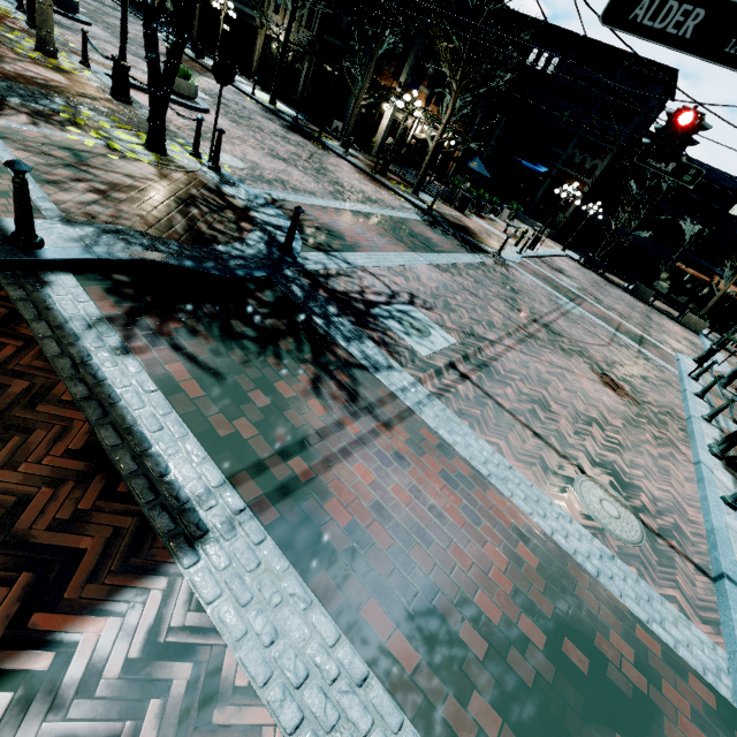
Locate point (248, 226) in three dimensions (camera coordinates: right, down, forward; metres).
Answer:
(-2.33, -2.75, 7.13)

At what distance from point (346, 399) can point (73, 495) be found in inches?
105

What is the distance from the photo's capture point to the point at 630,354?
1230 centimetres

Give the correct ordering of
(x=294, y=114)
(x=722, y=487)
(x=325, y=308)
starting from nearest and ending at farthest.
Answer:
1. (x=325, y=308)
2. (x=722, y=487)
3. (x=294, y=114)

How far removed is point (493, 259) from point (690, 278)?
26.5 m

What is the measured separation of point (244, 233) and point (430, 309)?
13.0ft

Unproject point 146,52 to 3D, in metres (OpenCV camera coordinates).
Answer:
(-4.01, -5.72, 6.66)

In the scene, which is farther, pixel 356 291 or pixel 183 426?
pixel 356 291

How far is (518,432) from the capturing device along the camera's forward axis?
18.2 ft

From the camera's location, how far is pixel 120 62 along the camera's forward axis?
8922 mm

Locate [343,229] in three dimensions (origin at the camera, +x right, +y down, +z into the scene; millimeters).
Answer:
(-640, -3589, 9531)

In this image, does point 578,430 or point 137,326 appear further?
point 578,430

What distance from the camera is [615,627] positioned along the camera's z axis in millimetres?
3561

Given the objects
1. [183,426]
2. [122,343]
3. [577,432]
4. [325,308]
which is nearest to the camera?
[183,426]

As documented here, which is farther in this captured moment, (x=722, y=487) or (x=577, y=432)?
(x=722, y=487)

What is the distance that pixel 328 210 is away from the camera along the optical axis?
1032cm

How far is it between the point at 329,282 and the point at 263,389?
11.0 feet

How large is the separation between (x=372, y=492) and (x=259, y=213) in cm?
662

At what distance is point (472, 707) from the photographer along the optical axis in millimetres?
2541

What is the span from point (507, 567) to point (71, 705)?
10.9 feet

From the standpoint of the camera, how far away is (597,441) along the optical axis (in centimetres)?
641

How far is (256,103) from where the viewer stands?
66.9 ft

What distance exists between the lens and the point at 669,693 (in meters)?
3.26
